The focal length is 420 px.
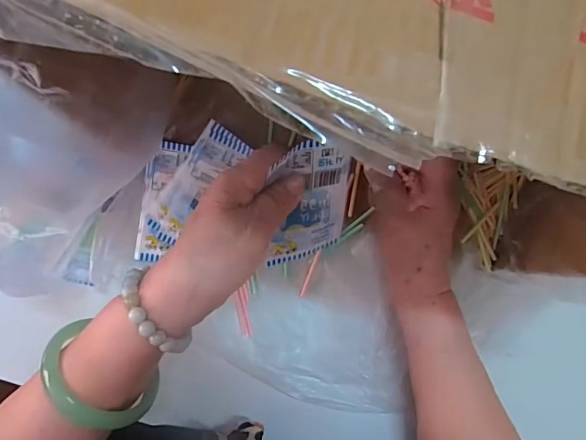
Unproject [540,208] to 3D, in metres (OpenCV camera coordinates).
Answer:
(0.216, -0.010, 0.364)

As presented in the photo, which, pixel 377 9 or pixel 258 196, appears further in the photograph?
pixel 258 196

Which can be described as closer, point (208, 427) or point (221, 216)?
point (221, 216)

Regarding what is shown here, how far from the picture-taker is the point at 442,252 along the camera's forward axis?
1.053ft

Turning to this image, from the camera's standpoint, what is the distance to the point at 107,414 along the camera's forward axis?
26.6 cm

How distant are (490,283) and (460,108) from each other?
1.015 feet

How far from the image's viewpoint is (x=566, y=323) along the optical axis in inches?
35.43

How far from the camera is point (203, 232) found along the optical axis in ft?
0.806

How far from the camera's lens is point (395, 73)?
4.95 inches

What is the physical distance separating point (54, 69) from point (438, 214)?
10.17 inches

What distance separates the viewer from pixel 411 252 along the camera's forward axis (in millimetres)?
325

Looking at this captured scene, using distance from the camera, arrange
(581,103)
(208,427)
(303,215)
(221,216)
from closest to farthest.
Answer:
(581,103) → (221,216) → (303,215) → (208,427)

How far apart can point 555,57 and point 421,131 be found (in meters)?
0.058

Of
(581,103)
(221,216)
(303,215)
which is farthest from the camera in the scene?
(303,215)

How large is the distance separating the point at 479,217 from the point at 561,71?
274mm

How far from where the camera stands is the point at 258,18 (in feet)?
0.391

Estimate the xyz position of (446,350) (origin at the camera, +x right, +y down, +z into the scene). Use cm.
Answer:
(12.2, 10.4, 33.3)

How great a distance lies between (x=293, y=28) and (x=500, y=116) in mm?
69

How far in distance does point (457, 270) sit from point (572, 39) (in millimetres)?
270

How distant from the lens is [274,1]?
0.121 metres

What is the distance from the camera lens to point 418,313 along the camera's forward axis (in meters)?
0.332

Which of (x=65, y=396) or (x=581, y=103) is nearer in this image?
(x=581, y=103)

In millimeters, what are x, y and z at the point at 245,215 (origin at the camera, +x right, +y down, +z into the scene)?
(-29, -3, 255)
